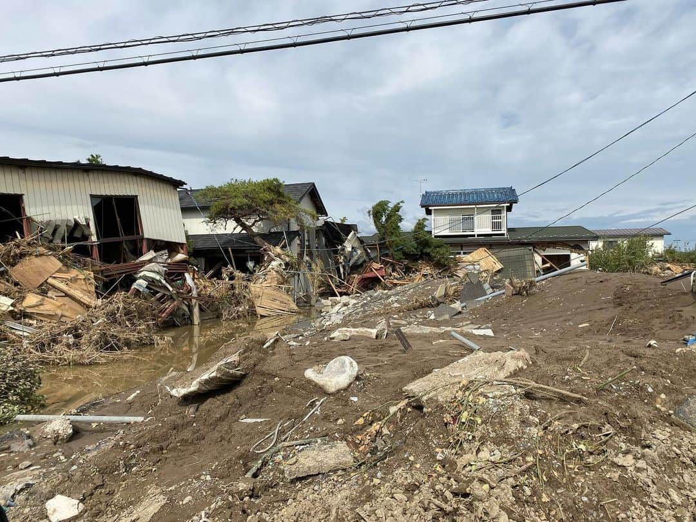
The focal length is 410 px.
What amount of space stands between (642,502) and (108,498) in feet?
12.7

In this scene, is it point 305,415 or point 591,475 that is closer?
point 591,475

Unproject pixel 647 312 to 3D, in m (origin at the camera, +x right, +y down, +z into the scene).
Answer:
(5.71, 0.99, 7.84)

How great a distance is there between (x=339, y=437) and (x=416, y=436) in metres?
0.67

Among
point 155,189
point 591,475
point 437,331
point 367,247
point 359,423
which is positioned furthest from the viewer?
point 367,247

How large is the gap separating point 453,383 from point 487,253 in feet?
44.4

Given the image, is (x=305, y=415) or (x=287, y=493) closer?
(x=287, y=493)

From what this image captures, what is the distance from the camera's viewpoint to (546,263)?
1995 centimetres

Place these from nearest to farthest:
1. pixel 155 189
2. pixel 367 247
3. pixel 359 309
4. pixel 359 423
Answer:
pixel 359 423
pixel 359 309
pixel 155 189
pixel 367 247

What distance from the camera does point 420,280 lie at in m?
17.8

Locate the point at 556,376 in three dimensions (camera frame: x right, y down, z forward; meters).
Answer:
(1.96, 1.08, 3.87)

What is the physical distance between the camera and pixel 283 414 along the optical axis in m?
4.15

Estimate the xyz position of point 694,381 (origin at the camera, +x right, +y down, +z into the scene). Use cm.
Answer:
(308, 107, 365)

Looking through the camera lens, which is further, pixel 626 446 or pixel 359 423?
pixel 359 423

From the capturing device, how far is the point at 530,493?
2.68 meters

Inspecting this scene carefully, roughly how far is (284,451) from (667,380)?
344cm

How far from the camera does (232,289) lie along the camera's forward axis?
1488cm

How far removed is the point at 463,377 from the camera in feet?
12.6

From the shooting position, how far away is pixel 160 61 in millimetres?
5637

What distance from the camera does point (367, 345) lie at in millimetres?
7141

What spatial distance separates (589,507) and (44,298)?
11552 mm

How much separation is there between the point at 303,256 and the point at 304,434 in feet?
52.2

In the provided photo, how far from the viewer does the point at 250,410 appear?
4383mm
